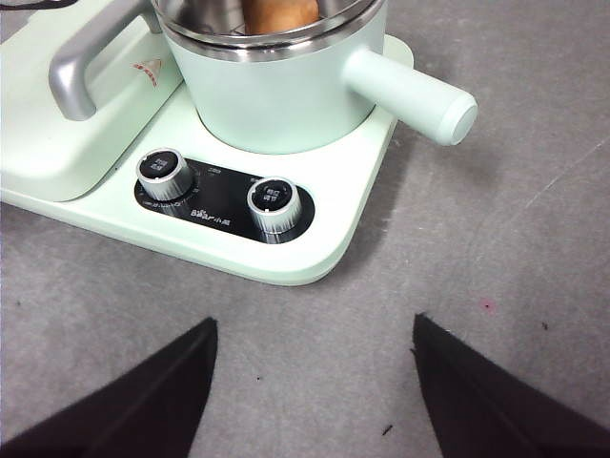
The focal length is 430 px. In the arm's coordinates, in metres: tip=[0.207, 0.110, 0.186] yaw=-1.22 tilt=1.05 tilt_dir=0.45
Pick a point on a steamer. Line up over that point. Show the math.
Steamer: at (276, 95)
Going straight down, the gripper lands at: (356, 454)
Gap right in the image ≈ -0.032 m
Gap up in the image ≈ 0.184 m
Image right, in the arm's axes = (cos(yaw), sin(yaw)) = (cos(-1.22), sin(-1.22)) = (0.344, -0.939)
Image up, in the arm's axes = (-sin(yaw), cos(yaw)) = (0.939, 0.344)
Move = gap right × image right + gap up × image up = -0.032 × (0.344, -0.939) + 0.184 × (0.939, 0.344) = (0.162, 0.093) m
Target = tip + move = (0.207, 0.110) + (0.162, 0.093) = (0.369, 0.203) m
Distance to move = √(0.162² + 0.093²) = 0.187 m
Lined up before moving (within 0.02 m)? 0.187 ≥ 0.02, so no
